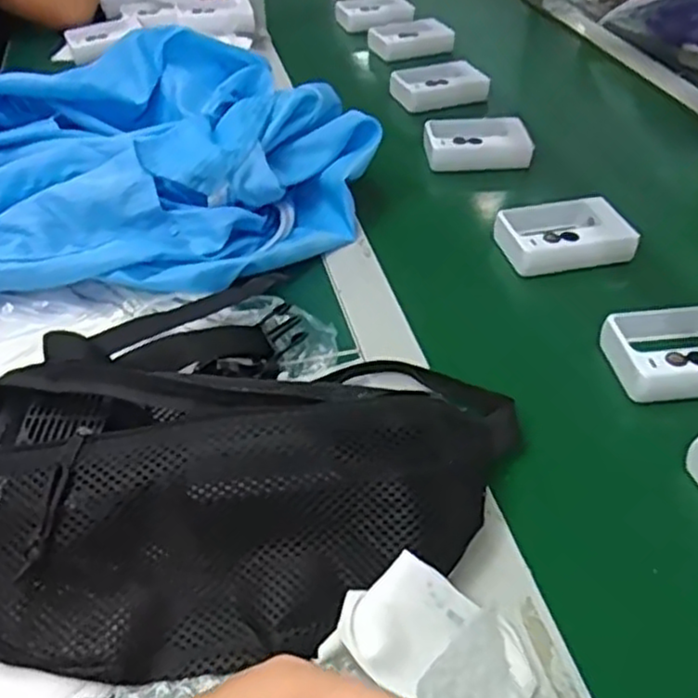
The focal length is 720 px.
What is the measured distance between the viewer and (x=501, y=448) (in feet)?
1.337

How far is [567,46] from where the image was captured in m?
1.003

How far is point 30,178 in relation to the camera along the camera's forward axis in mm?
533

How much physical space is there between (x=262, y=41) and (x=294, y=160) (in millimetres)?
409

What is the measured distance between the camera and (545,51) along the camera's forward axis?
104.0 cm

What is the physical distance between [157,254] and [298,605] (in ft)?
0.856

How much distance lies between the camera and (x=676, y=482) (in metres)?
0.427

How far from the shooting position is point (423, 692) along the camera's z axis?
0.797 ft

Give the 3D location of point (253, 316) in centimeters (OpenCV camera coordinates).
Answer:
(-6.1, -2.1, 46.4)

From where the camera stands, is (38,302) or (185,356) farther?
(38,302)

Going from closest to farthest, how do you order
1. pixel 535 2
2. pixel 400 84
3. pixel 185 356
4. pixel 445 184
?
1. pixel 185 356
2. pixel 445 184
3. pixel 400 84
4. pixel 535 2

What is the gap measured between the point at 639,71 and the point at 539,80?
0.188 meters

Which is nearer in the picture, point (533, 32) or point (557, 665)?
point (557, 665)

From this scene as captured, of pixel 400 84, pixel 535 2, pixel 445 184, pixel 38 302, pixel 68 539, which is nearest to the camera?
pixel 68 539

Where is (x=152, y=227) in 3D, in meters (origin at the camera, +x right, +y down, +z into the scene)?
(-0.142, -0.088, 0.523)

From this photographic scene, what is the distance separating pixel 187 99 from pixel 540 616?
1.743 ft

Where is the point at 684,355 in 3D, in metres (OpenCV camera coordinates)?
(0.209, 0.004, 0.450)

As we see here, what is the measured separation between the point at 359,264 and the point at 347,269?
1.1 cm

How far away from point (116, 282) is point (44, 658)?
0.824 ft

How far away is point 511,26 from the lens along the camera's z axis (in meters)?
1.084

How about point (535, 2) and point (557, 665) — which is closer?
point (557, 665)

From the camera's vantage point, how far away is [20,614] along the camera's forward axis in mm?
318

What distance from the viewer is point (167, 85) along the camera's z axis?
0.665m
